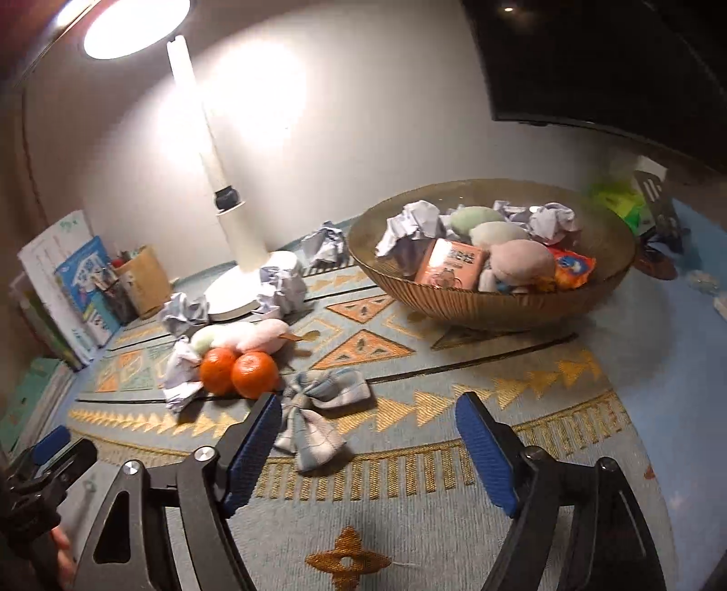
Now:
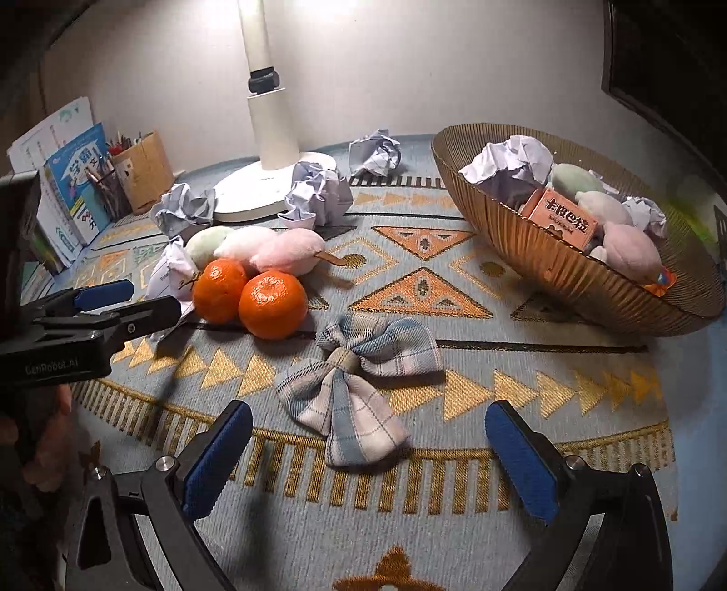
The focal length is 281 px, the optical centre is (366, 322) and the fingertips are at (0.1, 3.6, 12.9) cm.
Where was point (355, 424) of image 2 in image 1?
[308, 440]
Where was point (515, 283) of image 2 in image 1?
[435, 323]
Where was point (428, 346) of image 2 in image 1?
[358, 383]
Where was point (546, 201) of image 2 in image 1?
[438, 250]
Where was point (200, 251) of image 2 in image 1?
[201, 345]
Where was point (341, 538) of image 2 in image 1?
[309, 523]
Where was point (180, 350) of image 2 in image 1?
[195, 417]
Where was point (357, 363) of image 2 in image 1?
[309, 402]
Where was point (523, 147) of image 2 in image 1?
[411, 213]
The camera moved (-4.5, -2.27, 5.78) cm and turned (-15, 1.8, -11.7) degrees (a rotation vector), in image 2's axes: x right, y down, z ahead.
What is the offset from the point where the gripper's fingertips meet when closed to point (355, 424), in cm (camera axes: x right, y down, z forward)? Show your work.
Match in image 1: (308, 440)
Lens distortion: small
With the camera's turn undone = (308, 440) rotated by (15, -1.8, 11.7) degrees = (289, 348)
Disparity in y = 348 − 424 = -76 px
Pixels from centre = 348 − 322 = 26 px
Depth = (focal length × move down − pixels from centre × move ahead) ÷ disparity = (281 × (-2.27) − 26 × 5.78) ÷ (-76) = (-637.87 − 150.28) ÷ (-76) = -788.15 ÷ (-76) = 10.4 cm
Right of the camera ≈ -0.5 cm
Down from the camera ≈ 4.0 cm
From the fingertips = (right, down, depth) − fingertips = (-0.5, 4.0, 10.4) − (0.1, 3.6, 12.9) = (-0.6, 0.4, -2.5) cm
Would the fingertips close on that exact spot? maybe
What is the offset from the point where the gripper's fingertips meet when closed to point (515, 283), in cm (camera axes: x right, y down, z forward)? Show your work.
Match in image 1: (435, 323)
Lens distortion: too large to triangulate
Depth ≈ 17.3 cm
Right of the camera ≈ 10.3 cm
Down from the camera ≈ -2.6 cm
From the fingertips = (right, down, depth) − fingertips = (10.3, -2.6, 17.3) − (0.1, 3.6, 12.9) = (10.2, -6.2, 4.4) cm
Would the fingertips close on that exact spot? no
